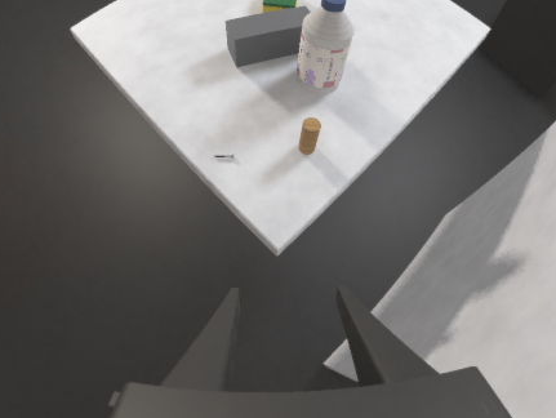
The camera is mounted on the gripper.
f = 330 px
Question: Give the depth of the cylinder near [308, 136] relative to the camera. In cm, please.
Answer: 38.0 cm, roughly.

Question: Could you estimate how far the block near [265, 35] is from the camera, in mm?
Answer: Roughly 431 mm from the viewpoint.

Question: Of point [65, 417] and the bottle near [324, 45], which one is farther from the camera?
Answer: Point [65, 417].

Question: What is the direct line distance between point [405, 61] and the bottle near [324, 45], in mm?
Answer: I'd say 214 mm.

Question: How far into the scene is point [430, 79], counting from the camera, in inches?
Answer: Approximately 19.3 in.

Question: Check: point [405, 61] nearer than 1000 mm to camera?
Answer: yes

